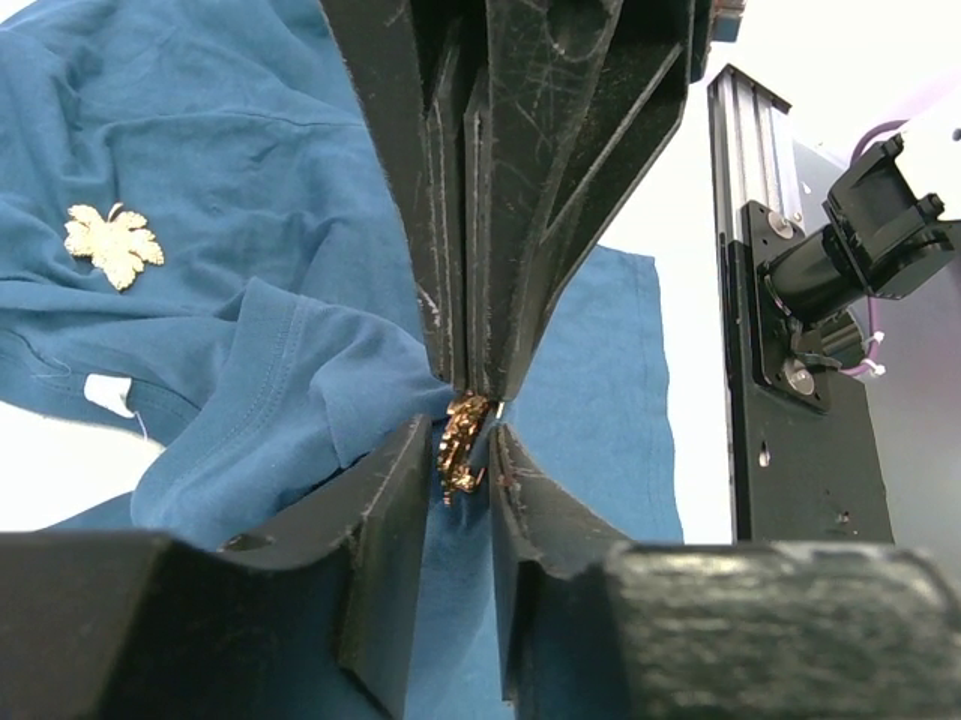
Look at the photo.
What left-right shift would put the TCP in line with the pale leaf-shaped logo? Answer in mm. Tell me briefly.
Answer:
Close to 165 millimetres to the left.
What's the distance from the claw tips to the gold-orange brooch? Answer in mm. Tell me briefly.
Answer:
Estimated at 11 millimetres.
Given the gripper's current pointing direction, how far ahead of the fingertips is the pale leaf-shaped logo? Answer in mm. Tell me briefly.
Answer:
Around 130 millimetres to go.
